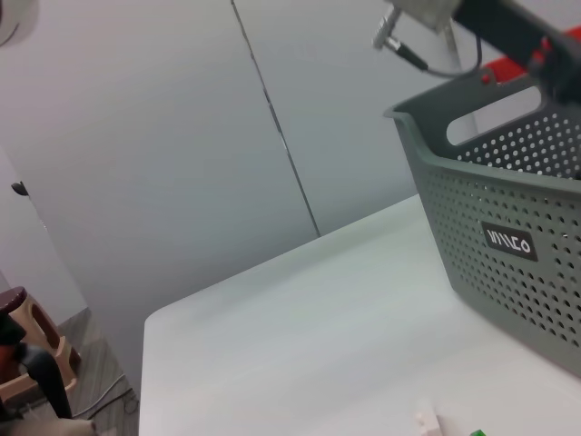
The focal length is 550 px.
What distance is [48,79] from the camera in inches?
33.47

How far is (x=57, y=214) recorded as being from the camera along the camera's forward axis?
2.963ft

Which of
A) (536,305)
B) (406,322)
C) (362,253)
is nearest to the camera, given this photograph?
(536,305)

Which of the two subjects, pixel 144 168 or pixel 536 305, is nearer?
pixel 536 305

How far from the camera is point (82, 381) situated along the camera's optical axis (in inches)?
94.16

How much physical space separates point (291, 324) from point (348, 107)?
44.5cm

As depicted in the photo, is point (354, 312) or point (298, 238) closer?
point (354, 312)

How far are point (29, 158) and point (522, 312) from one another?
76.8 cm

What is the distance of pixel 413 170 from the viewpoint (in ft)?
1.660

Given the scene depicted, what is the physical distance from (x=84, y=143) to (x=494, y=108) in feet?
2.173

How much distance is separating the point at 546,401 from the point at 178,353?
0.417 metres

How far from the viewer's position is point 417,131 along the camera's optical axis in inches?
18.20

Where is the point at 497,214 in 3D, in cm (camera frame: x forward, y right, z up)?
(38.7, 14.1, 0.4)

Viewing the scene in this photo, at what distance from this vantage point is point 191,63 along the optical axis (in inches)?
34.43

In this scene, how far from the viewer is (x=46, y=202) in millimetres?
896

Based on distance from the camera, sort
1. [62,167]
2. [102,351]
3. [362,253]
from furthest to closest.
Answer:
[102,351] → [62,167] → [362,253]

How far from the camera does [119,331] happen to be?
3.190 feet

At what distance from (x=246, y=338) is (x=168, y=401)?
0.108 meters

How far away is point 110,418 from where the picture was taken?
6.633 ft

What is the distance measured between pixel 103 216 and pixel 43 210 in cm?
9.2

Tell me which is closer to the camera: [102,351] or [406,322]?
[406,322]

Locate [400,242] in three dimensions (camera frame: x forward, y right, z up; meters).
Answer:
(0.716, 0.136, -0.028)

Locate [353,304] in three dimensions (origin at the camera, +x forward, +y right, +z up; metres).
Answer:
(0.604, 0.063, -0.092)
